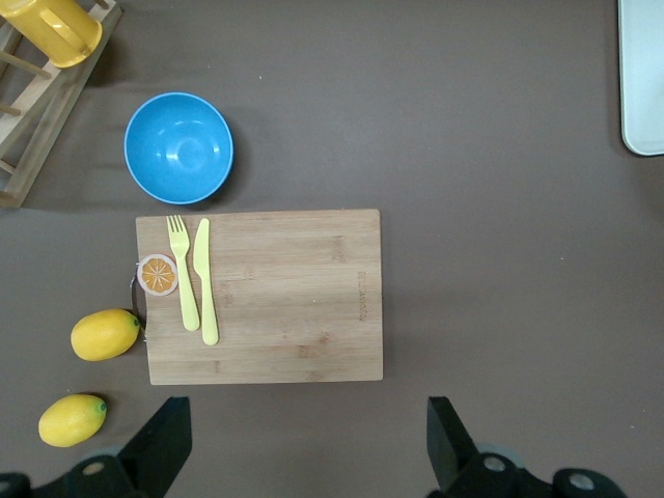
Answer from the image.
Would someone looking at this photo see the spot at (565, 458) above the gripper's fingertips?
no
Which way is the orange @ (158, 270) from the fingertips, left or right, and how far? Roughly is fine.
left: 23 cm
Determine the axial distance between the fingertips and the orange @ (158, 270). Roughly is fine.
38 cm
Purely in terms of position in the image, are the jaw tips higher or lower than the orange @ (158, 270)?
lower
